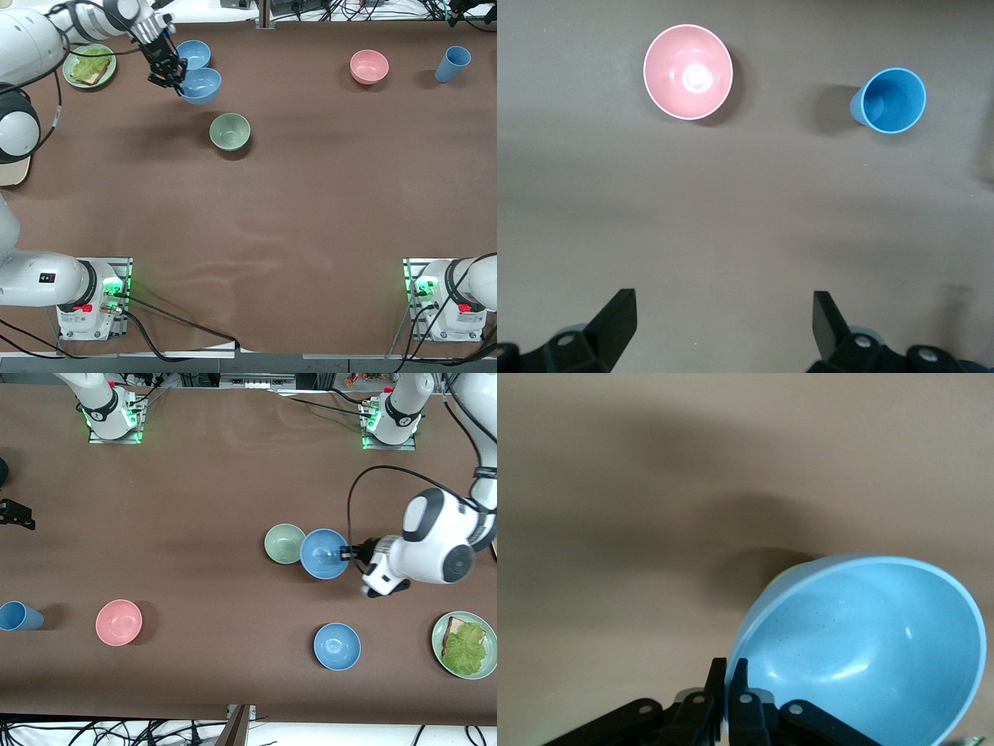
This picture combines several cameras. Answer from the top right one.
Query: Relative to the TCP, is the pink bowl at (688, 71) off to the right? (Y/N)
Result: N
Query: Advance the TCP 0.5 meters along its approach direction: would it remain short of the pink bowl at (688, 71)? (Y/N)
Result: N
